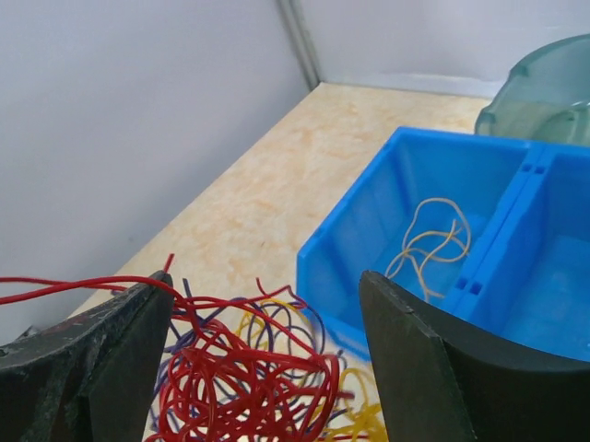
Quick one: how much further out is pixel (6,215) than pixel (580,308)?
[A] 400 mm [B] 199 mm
[B] 199 mm
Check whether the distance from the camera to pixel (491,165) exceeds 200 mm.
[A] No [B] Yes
[B] Yes
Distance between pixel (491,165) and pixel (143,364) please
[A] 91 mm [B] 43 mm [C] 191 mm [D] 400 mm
[D] 400 mm
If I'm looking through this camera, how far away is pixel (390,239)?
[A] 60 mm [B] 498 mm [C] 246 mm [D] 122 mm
[B] 498 mm
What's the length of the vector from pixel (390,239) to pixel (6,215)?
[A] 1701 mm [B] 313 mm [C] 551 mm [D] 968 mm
[C] 551 mm
